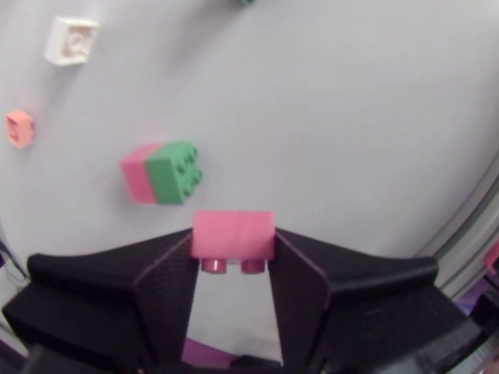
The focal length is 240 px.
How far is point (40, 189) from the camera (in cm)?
22.0
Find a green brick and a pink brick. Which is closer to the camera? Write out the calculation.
Green brick: at (174, 172), depth ≈ 12.8 cm
Pink brick: at (234, 234), depth ≈ 8.9 cm
Compare the depths: 8.9 < 12.8
Closer: pink brick
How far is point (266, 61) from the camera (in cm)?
12.4
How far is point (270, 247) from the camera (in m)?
0.09
